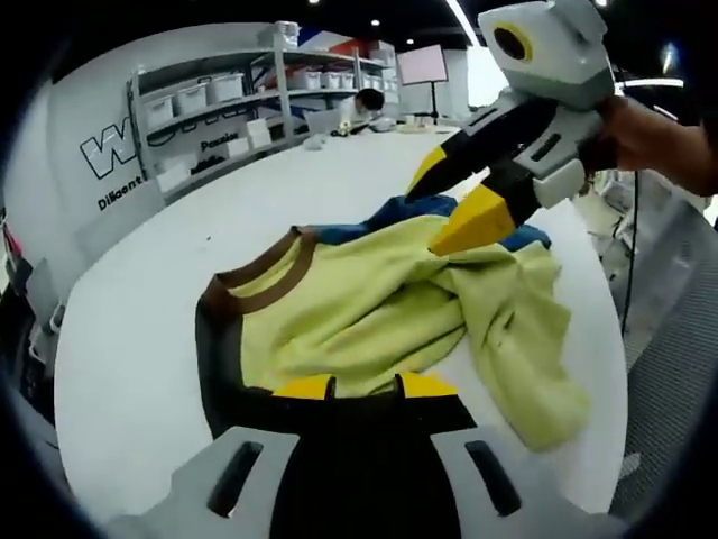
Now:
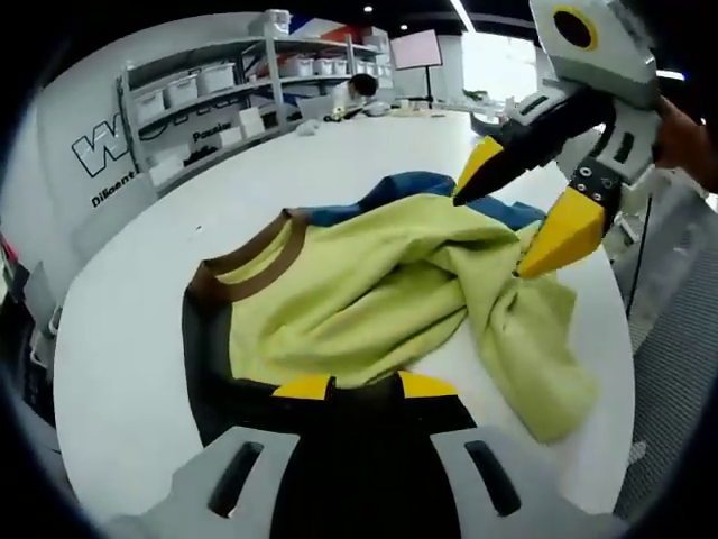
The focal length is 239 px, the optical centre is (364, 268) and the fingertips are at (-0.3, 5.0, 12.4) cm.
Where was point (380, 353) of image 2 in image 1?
[385, 365]
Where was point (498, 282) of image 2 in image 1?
[496, 301]
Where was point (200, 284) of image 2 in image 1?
[212, 297]
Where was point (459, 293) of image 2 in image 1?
[459, 312]
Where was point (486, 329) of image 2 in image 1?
[483, 346]
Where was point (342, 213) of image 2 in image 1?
[350, 232]
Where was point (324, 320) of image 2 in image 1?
[333, 334]
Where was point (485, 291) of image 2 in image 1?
[483, 310]
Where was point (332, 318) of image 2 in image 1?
[341, 333]
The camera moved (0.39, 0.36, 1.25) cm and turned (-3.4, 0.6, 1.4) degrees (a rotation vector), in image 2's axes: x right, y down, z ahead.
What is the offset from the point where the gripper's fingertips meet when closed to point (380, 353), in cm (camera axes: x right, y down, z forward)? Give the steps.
In image 1: (385, 365)
Lens distortion: small
Without the rotation = (385, 365) rotated by (3.4, -0.6, -1.4) degrees = (384, 348)
Parallax in y = 348 - 353 = -5 px, too small to triangulate
Estimated depth ~ 14.1 cm
Right of the camera ~ 1.0 cm
Down from the camera ~ 5.2 cm
From the fingertips = (right, down, depth) - fingertips = (1.0, 5.2, 14.1) - (-0.3, 5.0, 12.4) = (1.3, 0.2, 1.7) cm
Would closing now pinch that exact spot? no
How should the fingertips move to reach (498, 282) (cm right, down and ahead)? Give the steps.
In image 1: (496, 301)
Lens distortion: too large to triangulate
Estimated depth ~ 14.2 cm
Right of the camera ~ 9.1 cm
Down from the camera ~ 0.9 cm
From the fingertips = (right, down, depth) - fingertips = (9.1, 0.9, 14.2) - (-0.3, 5.0, 12.4) = (9.4, -4.1, 1.8) cm
Would closing now pinch that exact spot? no
